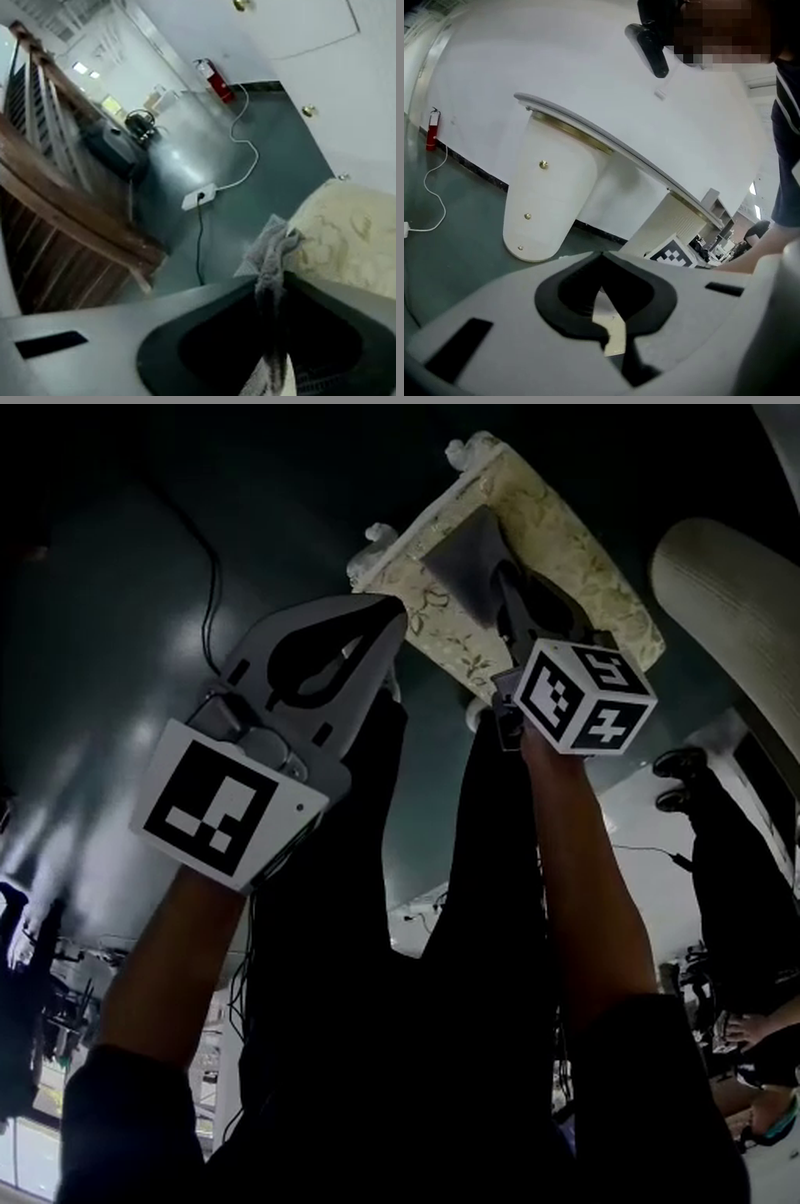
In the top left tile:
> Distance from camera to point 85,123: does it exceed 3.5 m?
No
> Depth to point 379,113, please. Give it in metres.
0.24
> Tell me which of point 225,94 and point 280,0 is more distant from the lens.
point 225,94
